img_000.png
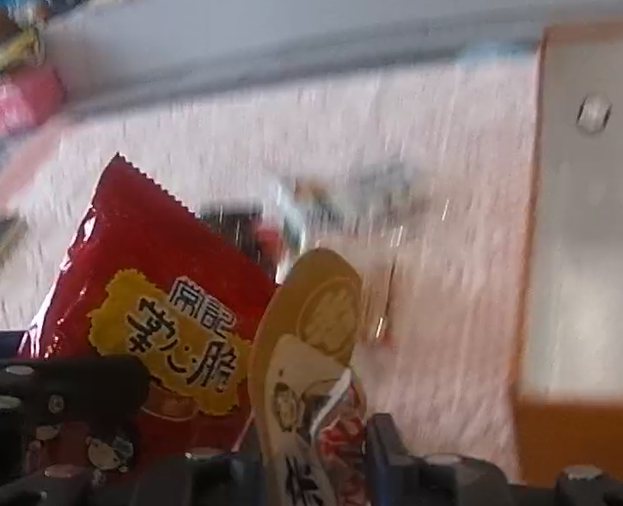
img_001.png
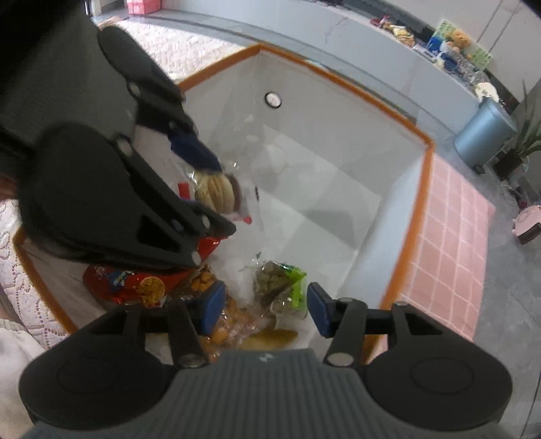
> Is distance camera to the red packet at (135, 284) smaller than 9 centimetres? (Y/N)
N.
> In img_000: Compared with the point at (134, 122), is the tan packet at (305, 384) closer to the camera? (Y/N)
Y.
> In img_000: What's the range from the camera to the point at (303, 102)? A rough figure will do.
The point at (303, 102) is at a depth of 70 centimetres.
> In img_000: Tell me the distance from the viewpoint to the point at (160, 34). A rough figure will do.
The z-distance from the camera to the point at (160, 34) is 207 centimetres.
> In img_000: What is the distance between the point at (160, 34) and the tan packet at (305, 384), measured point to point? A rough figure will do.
A string stretched from the point at (160, 34) to the tan packet at (305, 384) would measure 215 centimetres.
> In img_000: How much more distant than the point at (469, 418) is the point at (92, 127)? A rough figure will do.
From the viewpoint, the point at (92, 127) is farther than the point at (469, 418) by approximately 50 centimetres.
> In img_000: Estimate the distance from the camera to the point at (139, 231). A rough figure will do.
Measured from the camera, the point at (139, 231) is 20 centimetres away.
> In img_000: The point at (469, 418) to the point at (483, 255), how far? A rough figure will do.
Going straight from the point at (469, 418) to the point at (483, 255) covers 13 centimetres.
